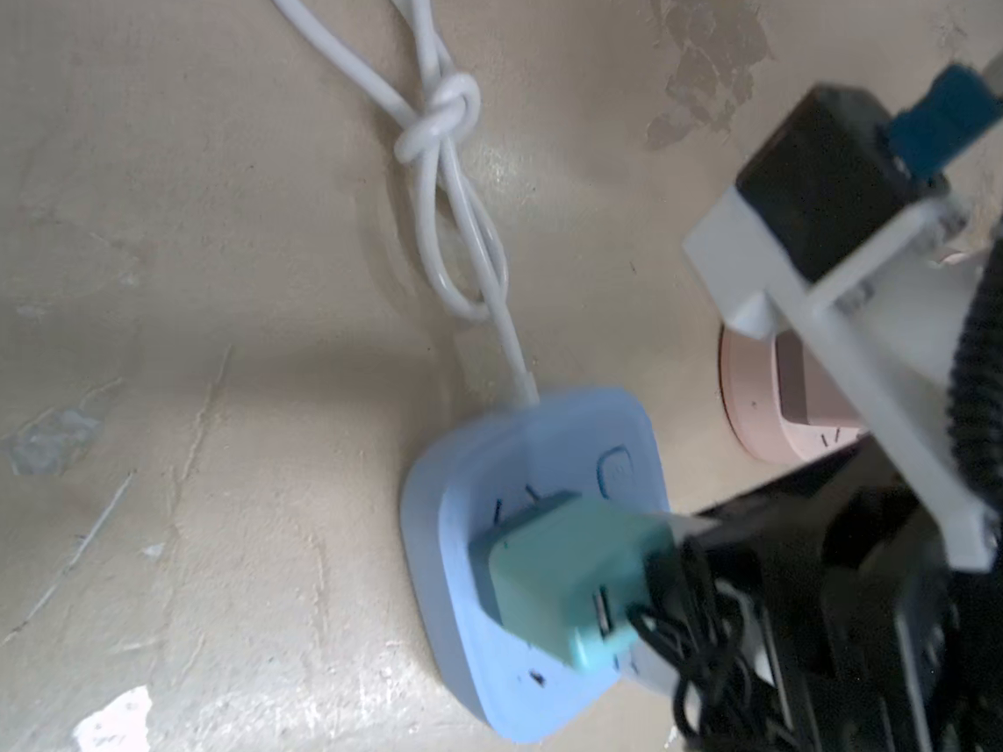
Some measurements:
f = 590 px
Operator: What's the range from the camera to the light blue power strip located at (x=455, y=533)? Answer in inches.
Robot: 7.0 inches
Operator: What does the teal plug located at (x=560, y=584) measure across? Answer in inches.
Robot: 1.9 inches
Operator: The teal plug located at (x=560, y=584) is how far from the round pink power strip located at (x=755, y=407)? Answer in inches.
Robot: 7.0 inches
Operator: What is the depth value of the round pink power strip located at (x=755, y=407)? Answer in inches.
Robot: 11.6 inches
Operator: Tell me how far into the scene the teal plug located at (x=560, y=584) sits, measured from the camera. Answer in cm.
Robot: 15.5 centimetres
